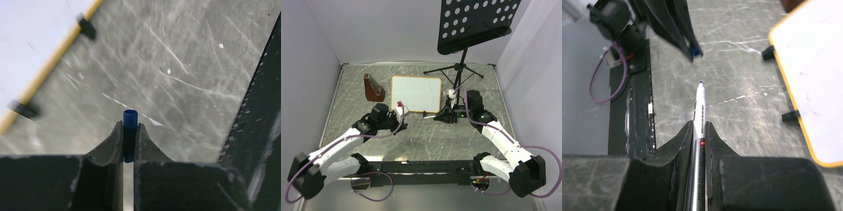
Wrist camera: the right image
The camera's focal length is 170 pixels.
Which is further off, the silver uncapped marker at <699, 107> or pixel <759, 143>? pixel <759, 143>
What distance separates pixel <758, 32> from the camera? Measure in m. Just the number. 0.428
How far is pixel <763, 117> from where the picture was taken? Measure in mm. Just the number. 343
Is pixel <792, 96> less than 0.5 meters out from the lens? yes
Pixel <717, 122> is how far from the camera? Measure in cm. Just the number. 36.2
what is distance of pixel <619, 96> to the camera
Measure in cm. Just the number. 45.0
